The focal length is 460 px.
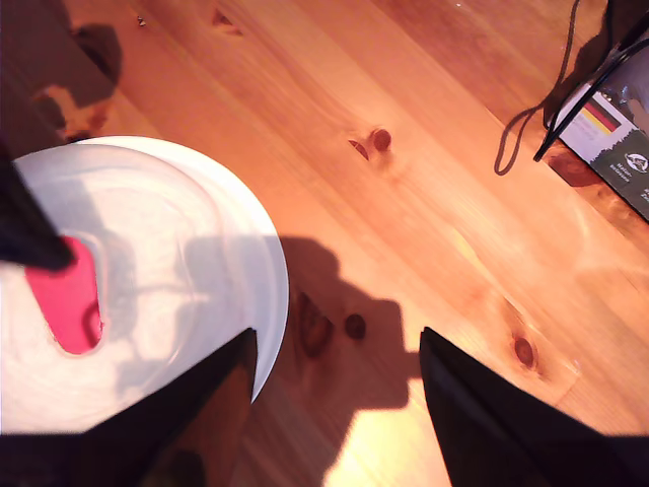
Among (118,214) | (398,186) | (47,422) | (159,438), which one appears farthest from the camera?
(398,186)

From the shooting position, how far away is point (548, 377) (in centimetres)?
28.7

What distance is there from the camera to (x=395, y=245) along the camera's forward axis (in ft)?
0.995

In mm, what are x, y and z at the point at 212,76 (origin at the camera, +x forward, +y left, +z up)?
(327, 83, 118)

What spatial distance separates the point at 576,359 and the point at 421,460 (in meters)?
0.117

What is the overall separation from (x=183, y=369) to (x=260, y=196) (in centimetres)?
11.7

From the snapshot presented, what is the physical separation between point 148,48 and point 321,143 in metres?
0.142

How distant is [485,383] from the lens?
0.319 feet

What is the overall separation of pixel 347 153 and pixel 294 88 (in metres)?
0.062

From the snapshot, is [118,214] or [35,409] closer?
[35,409]

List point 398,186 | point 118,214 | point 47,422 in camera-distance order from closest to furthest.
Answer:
point 47,422 < point 118,214 < point 398,186

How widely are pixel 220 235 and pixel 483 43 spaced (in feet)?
0.806

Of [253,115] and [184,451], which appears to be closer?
[184,451]

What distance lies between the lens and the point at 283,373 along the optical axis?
27.6cm

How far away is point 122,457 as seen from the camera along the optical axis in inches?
2.52

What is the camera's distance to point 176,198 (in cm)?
28.6

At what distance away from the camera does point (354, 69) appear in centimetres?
33.7

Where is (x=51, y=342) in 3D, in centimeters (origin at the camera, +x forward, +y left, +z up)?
(26.2, 15.7, -5.6)

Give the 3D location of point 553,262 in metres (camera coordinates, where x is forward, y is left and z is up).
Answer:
(0.308, -0.148, -0.013)

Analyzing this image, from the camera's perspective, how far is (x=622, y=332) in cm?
29.9

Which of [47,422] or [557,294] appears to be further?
[557,294]

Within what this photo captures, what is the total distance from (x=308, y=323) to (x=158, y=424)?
20.5 centimetres

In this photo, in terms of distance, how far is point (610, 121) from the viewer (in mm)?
289
